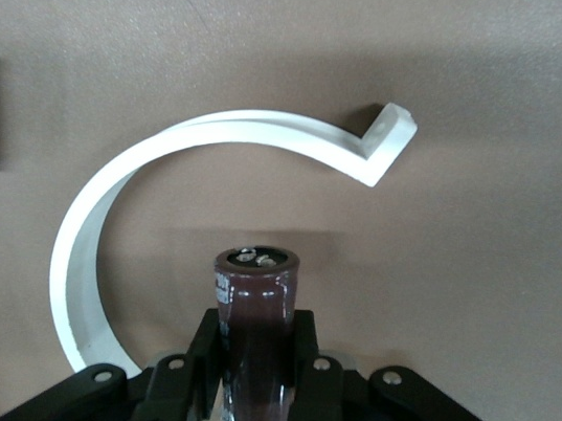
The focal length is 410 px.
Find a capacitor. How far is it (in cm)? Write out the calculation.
Pixel: (256, 340)
Endpoints: (223, 341), (292, 344)
Span in pixels = √((292 - 223)² + (344 - 341)²) = 69 px
Actual span ≈ 2.3 cm
Distance from the camera = focal length × actual span / span in pixels = 410 × 2.3 / 69 = 13.7 cm
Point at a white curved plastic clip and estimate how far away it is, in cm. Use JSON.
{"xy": [198, 142], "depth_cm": 13.8}
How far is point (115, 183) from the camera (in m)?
0.146
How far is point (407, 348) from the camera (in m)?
0.189
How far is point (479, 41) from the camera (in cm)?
14.6
